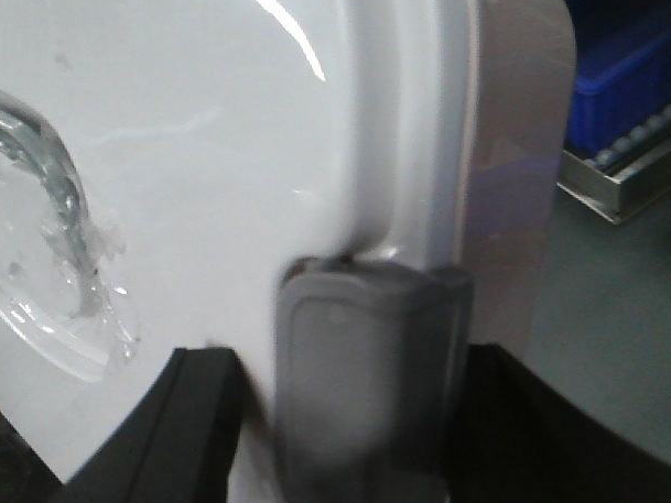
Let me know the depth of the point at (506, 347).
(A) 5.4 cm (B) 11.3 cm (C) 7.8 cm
(B)

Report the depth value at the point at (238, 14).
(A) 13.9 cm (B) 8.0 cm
(B)

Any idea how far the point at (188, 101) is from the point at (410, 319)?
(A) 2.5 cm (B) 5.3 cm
(B)

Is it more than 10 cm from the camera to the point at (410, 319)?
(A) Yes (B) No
(B)

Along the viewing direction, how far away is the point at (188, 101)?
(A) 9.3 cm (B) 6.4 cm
(A)

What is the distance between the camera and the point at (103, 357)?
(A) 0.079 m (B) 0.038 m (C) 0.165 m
(C)

